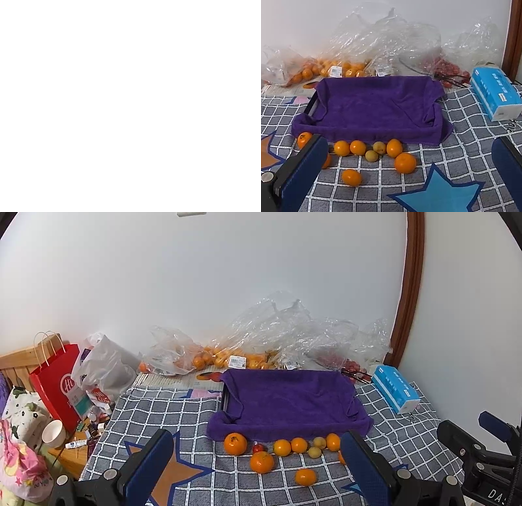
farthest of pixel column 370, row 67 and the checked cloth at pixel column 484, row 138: pixel column 370, row 67
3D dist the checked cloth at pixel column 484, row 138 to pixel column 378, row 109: 265 mm
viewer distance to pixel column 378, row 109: 490 mm
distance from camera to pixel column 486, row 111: 436 mm
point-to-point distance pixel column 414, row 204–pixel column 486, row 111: 285 mm
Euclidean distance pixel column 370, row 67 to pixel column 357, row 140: 251 mm
